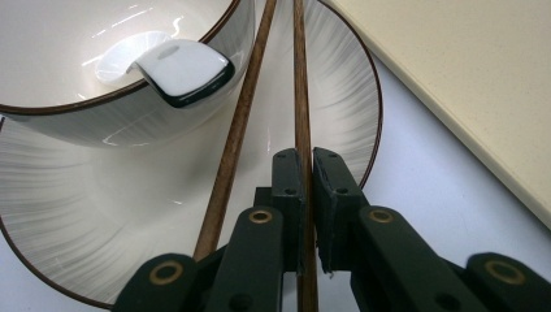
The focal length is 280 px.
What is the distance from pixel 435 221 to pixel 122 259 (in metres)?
0.14

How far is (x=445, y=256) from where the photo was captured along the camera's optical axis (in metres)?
0.12

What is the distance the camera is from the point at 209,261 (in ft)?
0.21

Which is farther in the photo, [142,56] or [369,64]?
[369,64]

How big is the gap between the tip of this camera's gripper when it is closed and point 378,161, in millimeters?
53

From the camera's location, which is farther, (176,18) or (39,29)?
(176,18)

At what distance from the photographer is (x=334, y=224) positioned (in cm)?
7.6

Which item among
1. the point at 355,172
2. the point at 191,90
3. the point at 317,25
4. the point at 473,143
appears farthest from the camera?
the point at 317,25

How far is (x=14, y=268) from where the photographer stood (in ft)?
0.45

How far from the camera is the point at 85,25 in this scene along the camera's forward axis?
5.54 inches

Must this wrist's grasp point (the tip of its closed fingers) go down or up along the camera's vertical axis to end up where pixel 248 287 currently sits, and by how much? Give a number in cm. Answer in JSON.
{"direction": "down", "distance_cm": 1.6}

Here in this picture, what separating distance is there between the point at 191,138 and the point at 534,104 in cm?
18.3

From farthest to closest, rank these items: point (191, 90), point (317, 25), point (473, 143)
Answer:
1. point (317, 25)
2. point (473, 143)
3. point (191, 90)

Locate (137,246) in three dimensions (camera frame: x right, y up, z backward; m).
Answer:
(-0.065, -0.042, -0.131)

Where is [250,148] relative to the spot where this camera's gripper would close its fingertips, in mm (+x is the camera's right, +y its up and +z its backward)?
(-23, 11, -34)

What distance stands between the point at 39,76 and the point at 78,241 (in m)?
0.08

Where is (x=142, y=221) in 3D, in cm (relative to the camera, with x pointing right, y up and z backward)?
(-6.5, -3.2, -13.7)

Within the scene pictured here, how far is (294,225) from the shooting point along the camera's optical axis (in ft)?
0.26

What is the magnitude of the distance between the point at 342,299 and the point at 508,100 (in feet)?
0.44

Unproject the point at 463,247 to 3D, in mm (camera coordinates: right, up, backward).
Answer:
(83, -41, -124)

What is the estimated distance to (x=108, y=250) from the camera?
12.9 cm

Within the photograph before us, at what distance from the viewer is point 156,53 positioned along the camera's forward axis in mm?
74

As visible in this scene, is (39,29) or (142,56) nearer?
(142,56)

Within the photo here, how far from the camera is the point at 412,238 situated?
0.202 feet

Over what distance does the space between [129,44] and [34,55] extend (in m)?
0.04

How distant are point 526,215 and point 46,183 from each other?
22.8 centimetres

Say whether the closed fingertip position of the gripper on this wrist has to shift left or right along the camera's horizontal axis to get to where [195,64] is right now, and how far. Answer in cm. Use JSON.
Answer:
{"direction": "left", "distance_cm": 2.8}
